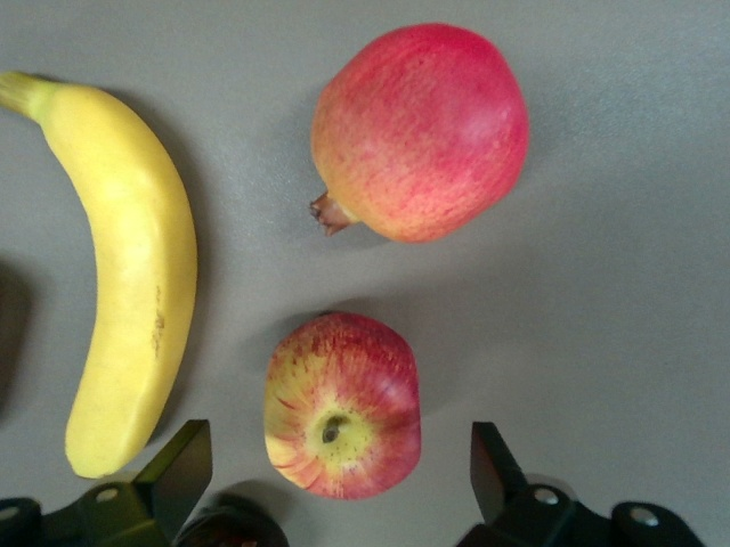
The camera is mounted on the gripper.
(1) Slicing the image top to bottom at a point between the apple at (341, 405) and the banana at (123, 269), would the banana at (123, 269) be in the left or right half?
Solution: Left
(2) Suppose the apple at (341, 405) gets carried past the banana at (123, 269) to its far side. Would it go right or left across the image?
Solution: Left
